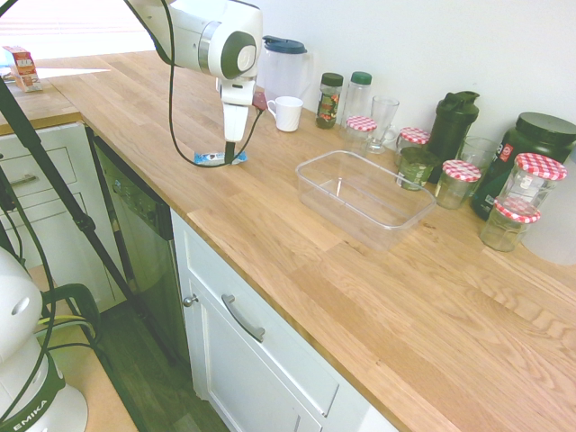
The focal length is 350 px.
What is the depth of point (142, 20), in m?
0.570
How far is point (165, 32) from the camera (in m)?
0.613
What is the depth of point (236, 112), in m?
0.718
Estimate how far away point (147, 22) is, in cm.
57.3
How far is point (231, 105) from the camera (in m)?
0.719
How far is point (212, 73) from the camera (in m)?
0.646
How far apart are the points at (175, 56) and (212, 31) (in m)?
0.087
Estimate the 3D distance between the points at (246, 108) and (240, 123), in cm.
3.3
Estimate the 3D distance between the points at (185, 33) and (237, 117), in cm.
17.5
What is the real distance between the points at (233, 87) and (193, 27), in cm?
13.5
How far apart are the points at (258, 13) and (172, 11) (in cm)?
16.0
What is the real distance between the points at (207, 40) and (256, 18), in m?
0.122
